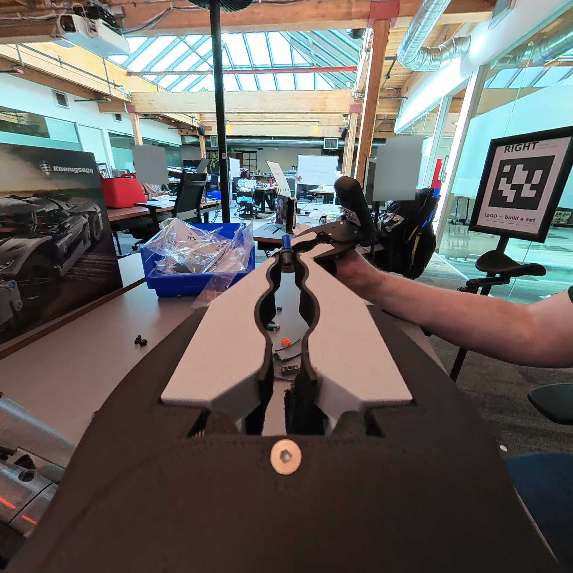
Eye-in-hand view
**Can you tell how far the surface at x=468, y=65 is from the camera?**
~330 cm

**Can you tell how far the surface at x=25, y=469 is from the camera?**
~15 cm

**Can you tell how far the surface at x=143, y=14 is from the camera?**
~342 cm

